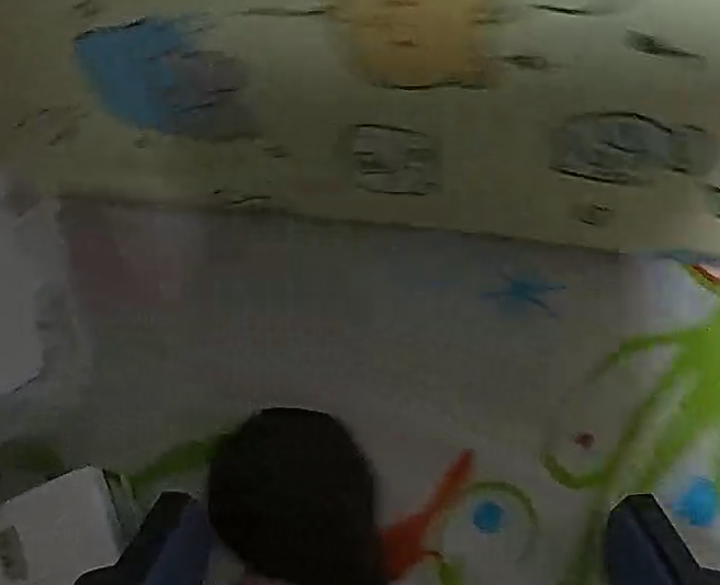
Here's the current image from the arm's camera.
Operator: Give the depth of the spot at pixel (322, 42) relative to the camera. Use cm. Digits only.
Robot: 8
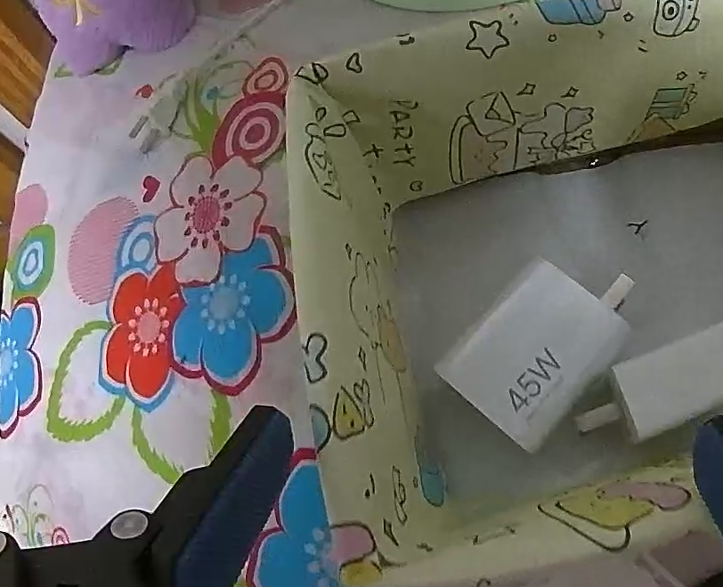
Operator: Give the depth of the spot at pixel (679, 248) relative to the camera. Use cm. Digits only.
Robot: 20
